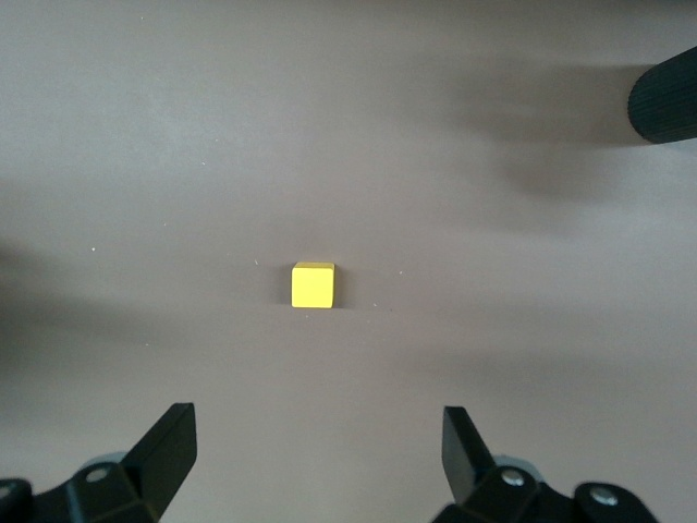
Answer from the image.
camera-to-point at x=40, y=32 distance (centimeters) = 52
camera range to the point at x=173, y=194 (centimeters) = 55
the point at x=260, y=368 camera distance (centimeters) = 59
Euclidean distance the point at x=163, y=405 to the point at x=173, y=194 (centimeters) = 30
